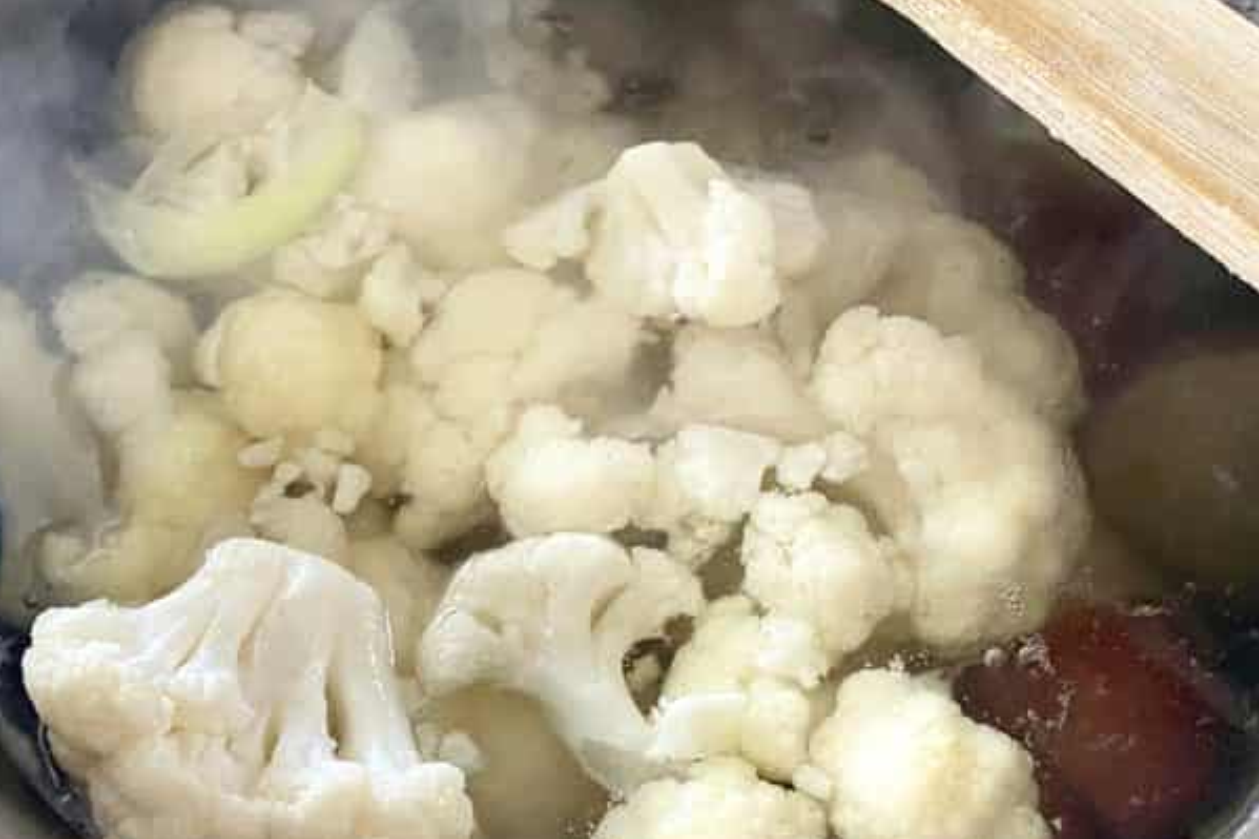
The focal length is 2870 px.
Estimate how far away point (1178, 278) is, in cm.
37.8
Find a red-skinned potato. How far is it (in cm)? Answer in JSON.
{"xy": [1112, 722], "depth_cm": 35.3}
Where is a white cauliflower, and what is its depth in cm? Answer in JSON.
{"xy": [246, 739], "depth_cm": 32.2}
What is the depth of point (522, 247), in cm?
36.4
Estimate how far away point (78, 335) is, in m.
0.367
